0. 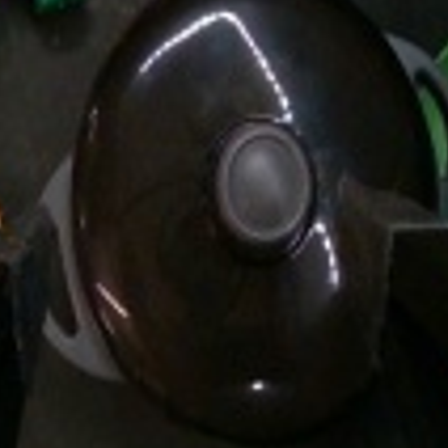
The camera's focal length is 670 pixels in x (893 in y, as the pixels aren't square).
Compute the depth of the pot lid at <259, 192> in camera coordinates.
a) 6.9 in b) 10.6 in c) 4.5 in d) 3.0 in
a
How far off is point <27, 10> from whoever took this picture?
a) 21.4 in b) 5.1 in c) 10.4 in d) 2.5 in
c
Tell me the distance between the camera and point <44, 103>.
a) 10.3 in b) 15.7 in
a
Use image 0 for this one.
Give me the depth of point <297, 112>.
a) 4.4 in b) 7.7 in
b
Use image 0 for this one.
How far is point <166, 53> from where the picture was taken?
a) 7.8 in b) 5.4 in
a
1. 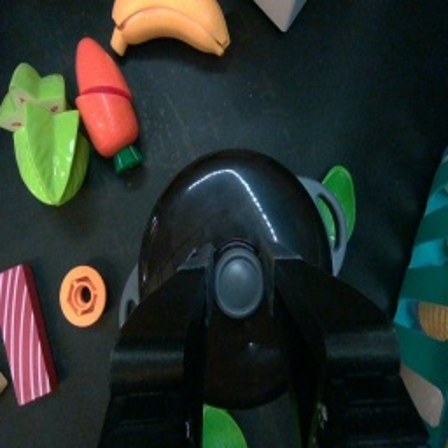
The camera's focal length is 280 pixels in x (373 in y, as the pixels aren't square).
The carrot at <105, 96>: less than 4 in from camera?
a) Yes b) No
b
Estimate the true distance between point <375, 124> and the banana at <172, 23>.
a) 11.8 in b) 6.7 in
b
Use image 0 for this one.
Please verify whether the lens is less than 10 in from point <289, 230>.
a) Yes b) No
a
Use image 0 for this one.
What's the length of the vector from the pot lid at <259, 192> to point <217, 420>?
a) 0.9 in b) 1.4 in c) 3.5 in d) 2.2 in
d
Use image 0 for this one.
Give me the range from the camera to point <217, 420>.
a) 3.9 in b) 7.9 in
b
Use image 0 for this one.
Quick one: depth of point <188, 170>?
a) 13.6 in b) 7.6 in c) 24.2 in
b
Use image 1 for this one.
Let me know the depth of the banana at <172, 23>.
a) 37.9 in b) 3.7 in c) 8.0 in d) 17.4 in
c
